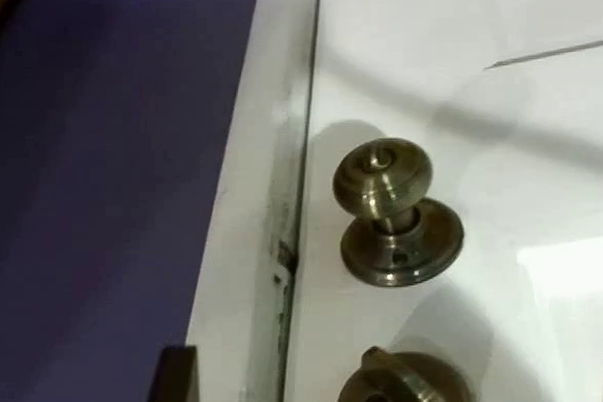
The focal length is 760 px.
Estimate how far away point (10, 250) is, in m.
0.537
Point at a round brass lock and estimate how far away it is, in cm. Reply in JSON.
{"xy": [403, 400], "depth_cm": 33.8}
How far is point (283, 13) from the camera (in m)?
0.623
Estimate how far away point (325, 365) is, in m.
0.385
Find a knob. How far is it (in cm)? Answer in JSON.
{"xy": [403, 234], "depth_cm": 40.8}
